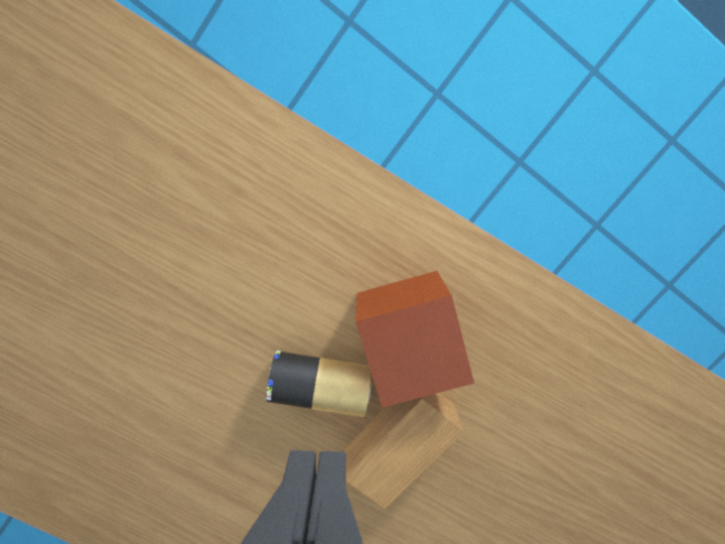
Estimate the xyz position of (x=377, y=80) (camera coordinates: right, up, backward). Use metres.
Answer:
(0.007, 0.089, -0.226)

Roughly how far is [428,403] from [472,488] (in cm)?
8.0

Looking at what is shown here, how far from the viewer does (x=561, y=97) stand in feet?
0.746

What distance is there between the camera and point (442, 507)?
28.4cm

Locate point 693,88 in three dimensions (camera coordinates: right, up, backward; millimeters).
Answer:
(154, 86, -226)

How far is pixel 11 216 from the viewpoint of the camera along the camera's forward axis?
242 millimetres

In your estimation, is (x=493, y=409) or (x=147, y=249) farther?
(x=493, y=409)

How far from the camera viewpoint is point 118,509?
285 millimetres

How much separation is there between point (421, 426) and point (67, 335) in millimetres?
191

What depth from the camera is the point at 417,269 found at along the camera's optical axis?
248mm

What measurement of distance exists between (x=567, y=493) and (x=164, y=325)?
9.66 inches

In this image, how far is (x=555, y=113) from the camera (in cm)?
22.9

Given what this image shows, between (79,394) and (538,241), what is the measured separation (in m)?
0.258

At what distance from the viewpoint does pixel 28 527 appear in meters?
0.289

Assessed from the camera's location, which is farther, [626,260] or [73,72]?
[626,260]

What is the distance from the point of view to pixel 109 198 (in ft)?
0.785

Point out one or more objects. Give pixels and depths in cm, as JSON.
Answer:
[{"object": "battery", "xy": [319, 384], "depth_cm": 23.7}, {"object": "block", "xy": [401, 445], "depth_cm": 24.4}]

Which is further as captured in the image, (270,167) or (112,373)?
(112,373)
